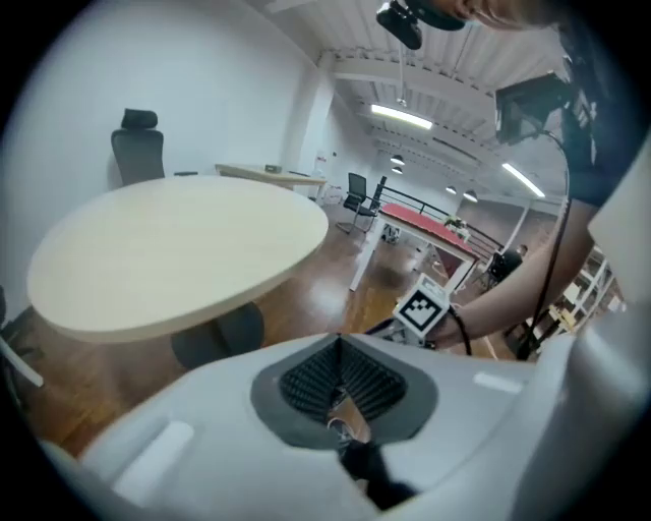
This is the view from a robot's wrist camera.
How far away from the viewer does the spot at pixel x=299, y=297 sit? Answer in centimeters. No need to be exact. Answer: 105 cm
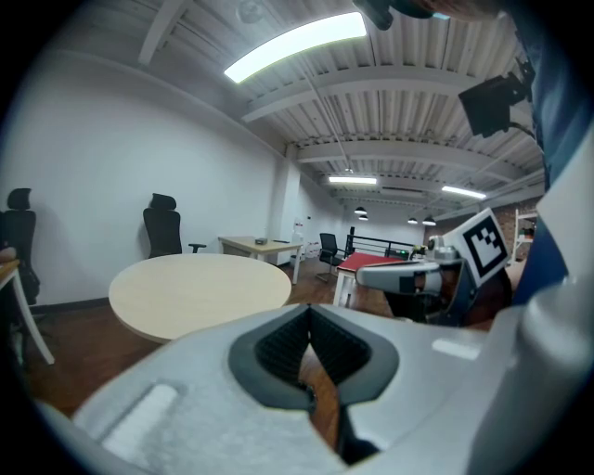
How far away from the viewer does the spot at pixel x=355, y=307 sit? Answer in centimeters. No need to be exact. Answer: 163 cm
